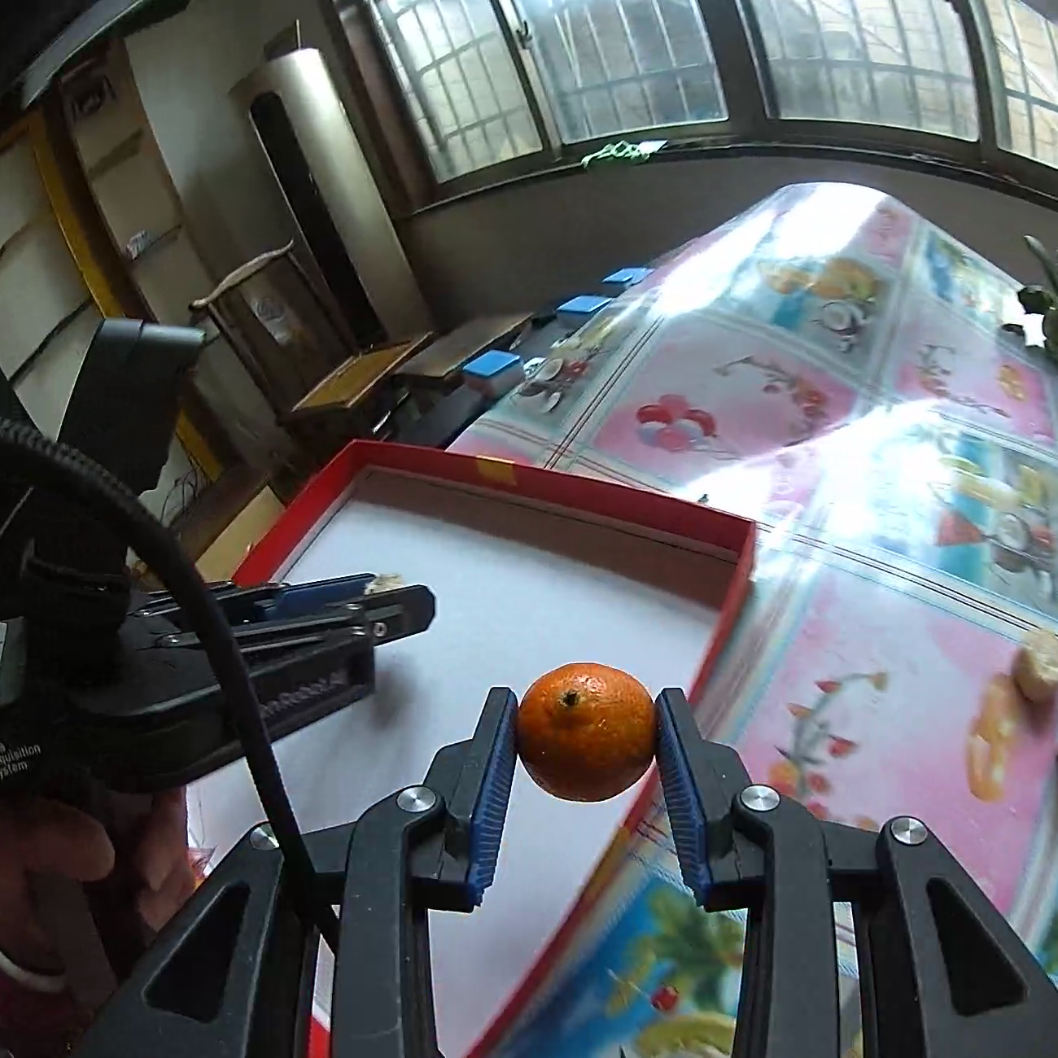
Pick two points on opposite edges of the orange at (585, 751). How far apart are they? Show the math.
Actual size ≈ 3.3 cm
Endpoints: (585, 662), (585, 801)
Size in the image = 801 - 662 = 139 px
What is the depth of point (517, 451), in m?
0.297
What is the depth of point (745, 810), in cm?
7.5
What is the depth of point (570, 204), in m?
1.191
